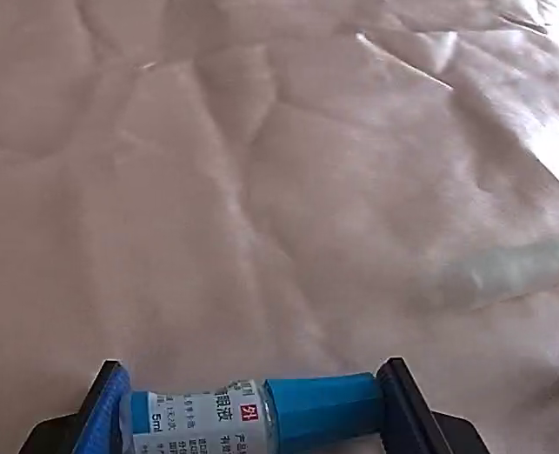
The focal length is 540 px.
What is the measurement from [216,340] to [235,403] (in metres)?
0.029

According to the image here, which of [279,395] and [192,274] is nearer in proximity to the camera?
[279,395]

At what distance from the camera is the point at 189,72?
0.193 meters

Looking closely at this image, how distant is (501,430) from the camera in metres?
0.123

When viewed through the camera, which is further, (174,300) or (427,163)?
(427,163)

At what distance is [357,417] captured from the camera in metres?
0.108

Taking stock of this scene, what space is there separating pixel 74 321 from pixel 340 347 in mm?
69

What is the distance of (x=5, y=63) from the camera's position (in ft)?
0.621

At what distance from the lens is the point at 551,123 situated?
0.199 m

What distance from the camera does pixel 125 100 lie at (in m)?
0.181

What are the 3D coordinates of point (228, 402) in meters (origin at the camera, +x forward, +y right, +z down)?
(0.104, -0.010, 0.036)

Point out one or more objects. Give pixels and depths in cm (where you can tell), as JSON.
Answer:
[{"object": "clear plastic tube", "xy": [534, 264]}, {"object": "blue cap", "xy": [324, 411], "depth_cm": 10.6}, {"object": "pink cloth", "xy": [169, 130], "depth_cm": 17.3}]

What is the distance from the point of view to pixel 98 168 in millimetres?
161

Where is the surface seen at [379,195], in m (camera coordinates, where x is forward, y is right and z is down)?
(0.166, 0.031, -0.010)

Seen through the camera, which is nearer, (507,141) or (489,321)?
(489,321)

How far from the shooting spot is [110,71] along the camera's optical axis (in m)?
0.190

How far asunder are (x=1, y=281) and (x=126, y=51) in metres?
0.108
